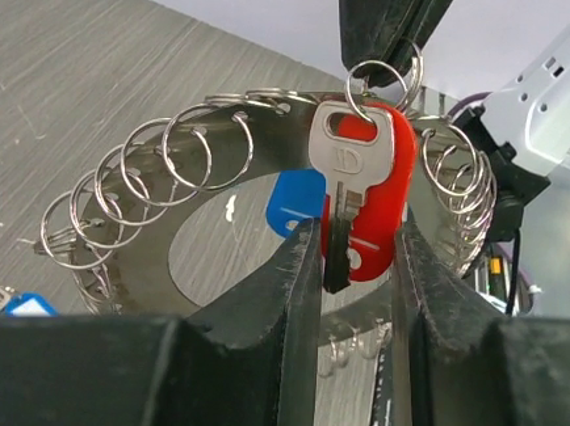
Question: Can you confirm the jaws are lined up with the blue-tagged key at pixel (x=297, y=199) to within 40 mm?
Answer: Yep.

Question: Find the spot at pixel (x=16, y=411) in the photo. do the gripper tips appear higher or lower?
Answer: Higher.

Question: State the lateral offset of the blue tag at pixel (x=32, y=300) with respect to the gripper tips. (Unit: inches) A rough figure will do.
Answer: 8 in to the left.

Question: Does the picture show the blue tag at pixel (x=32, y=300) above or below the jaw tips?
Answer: Below.

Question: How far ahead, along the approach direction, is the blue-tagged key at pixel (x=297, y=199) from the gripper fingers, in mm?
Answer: 17 mm.

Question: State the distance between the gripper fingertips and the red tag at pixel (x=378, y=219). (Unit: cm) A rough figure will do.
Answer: 2 cm.

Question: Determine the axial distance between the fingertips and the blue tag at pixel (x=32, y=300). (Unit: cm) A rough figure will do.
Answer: 6 cm.

